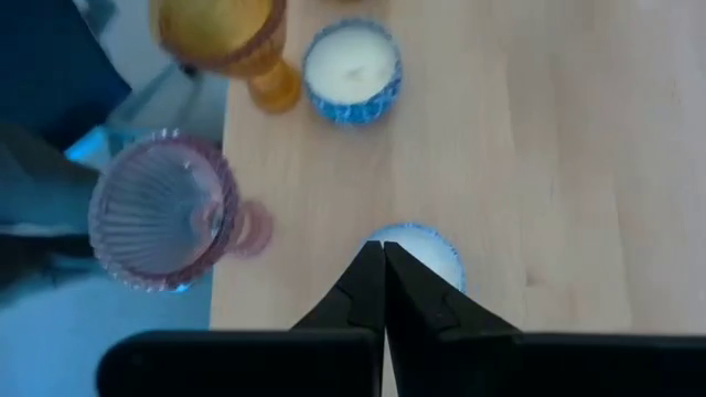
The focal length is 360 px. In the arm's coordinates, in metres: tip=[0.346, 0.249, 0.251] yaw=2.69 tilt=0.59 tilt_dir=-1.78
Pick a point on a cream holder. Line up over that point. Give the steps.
Cream holder: pixel (429, 254)
Where the gripper would land: (398, 266)
Error right in the image ≈ 0.018 m
Error up in the image ≈ 0.005 m
Image right, in the arm's axes = (cos(yaw), sin(yaw)) = (cos(2.69), sin(2.69)) = (-0.900, 0.436)
Image up, in the arm's axes = (-sin(yaw), cos(yaw)) = (-0.436, -0.900)
Move = error right × image right + error up × image up = 0.018 × (-0.900, 0.436) + 0.005 × (-0.436, -0.900) = (-0.018, 0.003) m
Target = tip + move = (0.346, 0.249) + (-0.018, 0.003) = (0.328, 0.252) m
Length of the move = √((-0.018)² + 0.003²) = 0.018 m
Already lined up (within 0.02 m)? 0.018 < 0.02, so yes
